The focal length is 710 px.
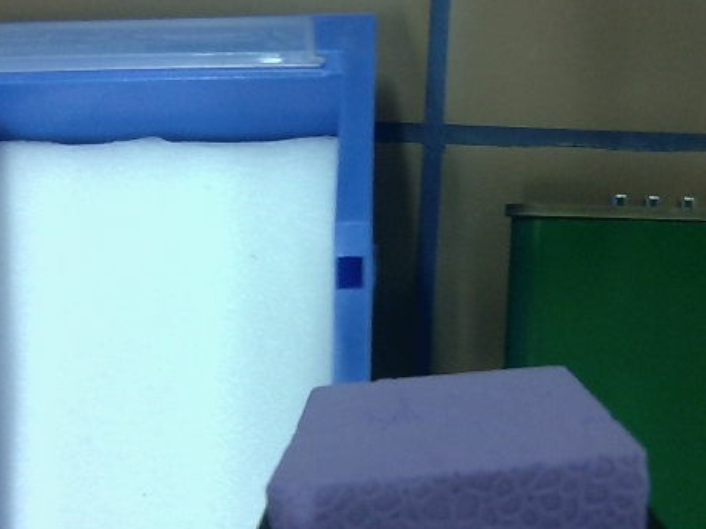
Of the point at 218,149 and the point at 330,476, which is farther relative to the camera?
the point at 218,149

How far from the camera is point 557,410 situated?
0.145 meters

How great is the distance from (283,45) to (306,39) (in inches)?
0.40

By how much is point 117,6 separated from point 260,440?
0.226 metres

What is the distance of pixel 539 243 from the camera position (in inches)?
11.18

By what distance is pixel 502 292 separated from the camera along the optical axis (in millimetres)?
355

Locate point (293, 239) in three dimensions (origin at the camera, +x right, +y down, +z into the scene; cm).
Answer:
(-2.7, -1.1, 32.6)

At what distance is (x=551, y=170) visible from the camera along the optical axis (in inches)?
13.82

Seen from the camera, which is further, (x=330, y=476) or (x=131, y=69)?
(x=131, y=69)

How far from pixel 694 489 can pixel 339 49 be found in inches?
9.07

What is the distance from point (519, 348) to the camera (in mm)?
290

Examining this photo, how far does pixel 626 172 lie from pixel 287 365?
0.192 metres

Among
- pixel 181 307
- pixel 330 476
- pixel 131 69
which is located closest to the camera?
pixel 330 476

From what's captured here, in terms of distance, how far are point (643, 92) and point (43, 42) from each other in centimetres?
27.9

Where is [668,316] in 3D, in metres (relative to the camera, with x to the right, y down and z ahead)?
(0.128, 0.021, 0.282)

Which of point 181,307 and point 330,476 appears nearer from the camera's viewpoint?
point 330,476

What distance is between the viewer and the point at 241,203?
12.86 inches

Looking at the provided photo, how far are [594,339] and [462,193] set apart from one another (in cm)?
10.5

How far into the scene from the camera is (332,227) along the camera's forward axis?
325 mm

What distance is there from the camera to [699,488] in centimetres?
28.4

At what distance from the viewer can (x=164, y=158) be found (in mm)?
329

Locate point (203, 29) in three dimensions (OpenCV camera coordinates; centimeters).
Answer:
(-6.4, -10.1, 30.6)

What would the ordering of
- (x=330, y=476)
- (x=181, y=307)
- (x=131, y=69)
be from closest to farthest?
(x=330, y=476) → (x=131, y=69) → (x=181, y=307)
